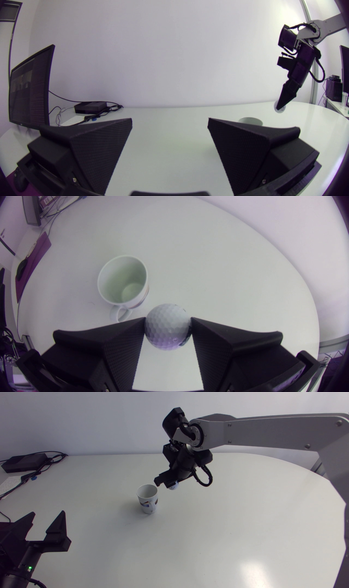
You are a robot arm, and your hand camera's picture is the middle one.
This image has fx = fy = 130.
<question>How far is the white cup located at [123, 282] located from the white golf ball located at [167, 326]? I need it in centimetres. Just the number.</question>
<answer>16.6</answer>
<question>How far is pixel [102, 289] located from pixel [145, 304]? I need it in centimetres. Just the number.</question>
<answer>11.0</answer>
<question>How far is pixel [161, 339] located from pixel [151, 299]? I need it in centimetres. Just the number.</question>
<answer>15.7</answer>
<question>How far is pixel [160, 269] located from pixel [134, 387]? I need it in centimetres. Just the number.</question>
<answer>28.2</answer>
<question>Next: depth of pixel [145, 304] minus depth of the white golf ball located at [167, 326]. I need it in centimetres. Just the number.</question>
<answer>14.6</answer>
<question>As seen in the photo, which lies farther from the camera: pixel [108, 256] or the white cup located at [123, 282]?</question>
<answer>pixel [108, 256]</answer>
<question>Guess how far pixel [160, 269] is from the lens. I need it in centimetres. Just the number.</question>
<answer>29.6</answer>
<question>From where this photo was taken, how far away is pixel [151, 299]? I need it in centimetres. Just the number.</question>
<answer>26.9</answer>
